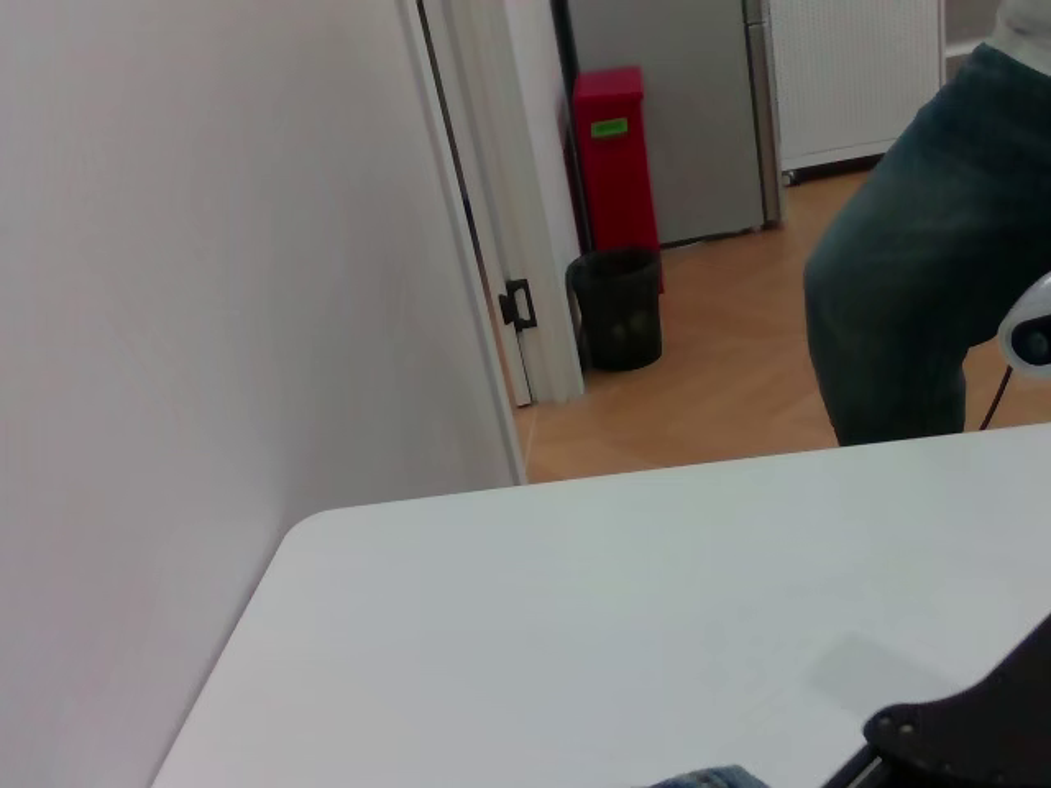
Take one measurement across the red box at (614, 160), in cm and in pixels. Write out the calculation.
Actual size: about 17.5 cm
Opposite edges: (581, 164), (645, 158)
Size in pixels = sqrt((645 - 581)^2 + (164 - 158)^2) = 64 px
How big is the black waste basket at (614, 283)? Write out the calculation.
Actual size: about 30.8 cm
Opposite edges: (613, 250), (616, 370)
Size in pixels = sqrt((616 - 613)^2 + (370 - 250)^2) = 120 px
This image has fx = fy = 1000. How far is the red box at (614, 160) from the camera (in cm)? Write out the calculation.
Depth = focal length * actual size / size in pixels = 1000 * 17.5 / 64 = 273.4 cm
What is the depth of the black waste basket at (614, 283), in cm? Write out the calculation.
Depth = focal length * actual size / size in pixels = 1000 * 30.8 / 120 = 256.7 cm
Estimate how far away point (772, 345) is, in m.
2.545
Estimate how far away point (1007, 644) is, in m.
0.474
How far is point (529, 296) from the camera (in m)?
2.386
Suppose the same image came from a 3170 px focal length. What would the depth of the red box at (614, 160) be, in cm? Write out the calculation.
Depth = focal length * actual size / size in pixels = 3170 * 17.5 / 64 = 866.8 cm
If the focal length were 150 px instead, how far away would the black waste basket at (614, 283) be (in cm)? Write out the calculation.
Depth = focal length * actual size / size in pixels = 150 * 30.8 / 120 = 38.5 cm
